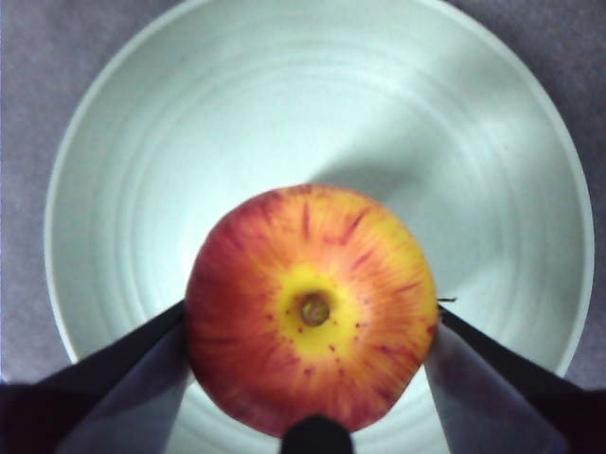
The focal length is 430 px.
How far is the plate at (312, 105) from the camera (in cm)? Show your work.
True size ≈ 19.3 cm
Edges: (52, 175), (586, 189)
Size in the image = √((586 - 52)² + (189 - 175)²) = 534 px
Distance = focal length × true size / size in the image = 430 × 19.3 / 534 = 15.5 cm
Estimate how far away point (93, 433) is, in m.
0.072
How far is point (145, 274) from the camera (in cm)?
18.1
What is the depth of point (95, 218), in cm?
17.1
